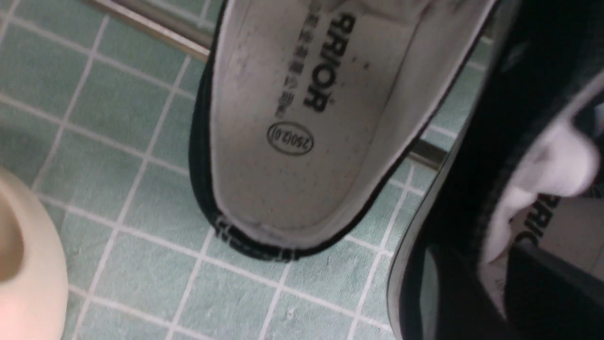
(1) Distance from camera to the surface at (243, 260) minus distance to the surface at (514, 254): what is it? Answer in a sentence.
Solution: The surface at (243, 260) sits 14.0 cm further back.
(2) For the log: distance between the surface at (52, 101) and the surface at (95, 94)? Tell me briefly.
Solution: Roughly 2.3 cm in a straight line.
(3) What distance is the surface at (52, 101) from the camera at? Answer in a sentence.
Solution: Its depth is about 23.7 cm.
(4) Would the surface at (174, 76) be more than 30 cm from the camera in this shot? (Y/N)
Solution: N
